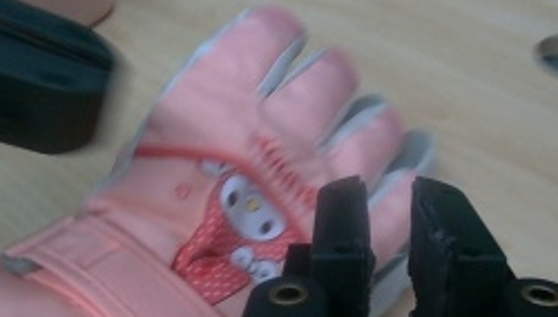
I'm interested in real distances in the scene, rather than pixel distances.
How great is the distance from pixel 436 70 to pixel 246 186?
20.2 centimetres

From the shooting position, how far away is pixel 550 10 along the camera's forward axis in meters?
0.35

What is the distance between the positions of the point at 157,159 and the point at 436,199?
0.10m

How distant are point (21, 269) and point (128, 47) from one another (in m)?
0.25

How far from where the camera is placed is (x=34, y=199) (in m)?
0.28

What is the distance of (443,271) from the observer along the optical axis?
7.1cm

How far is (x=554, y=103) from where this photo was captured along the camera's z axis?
0.923 ft

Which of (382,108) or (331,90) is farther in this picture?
(382,108)

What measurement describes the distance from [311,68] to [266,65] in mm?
23

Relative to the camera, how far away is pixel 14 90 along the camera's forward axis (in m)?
0.10

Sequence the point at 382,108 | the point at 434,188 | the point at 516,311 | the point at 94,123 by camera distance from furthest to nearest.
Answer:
the point at 382,108
the point at 94,123
the point at 434,188
the point at 516,311

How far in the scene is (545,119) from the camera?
0.898 feet

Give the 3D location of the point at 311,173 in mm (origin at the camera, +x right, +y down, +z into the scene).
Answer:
(12, 5, 169)

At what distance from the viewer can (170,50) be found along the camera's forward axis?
35.6cm

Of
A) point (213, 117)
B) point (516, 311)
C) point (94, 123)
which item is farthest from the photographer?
point (213, 117)

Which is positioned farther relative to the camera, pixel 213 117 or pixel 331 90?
pixel 331 90

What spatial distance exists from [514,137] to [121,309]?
230mm

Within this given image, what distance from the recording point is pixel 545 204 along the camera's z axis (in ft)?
0.77

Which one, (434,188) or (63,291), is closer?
(434,188)

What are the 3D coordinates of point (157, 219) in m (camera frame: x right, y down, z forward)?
(-0.037, 0.019, 0.154)

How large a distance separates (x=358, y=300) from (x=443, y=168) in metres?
0.20

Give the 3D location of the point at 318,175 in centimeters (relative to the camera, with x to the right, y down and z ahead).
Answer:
(1.4, 0.6, 17.1)

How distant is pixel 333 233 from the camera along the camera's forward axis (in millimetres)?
76
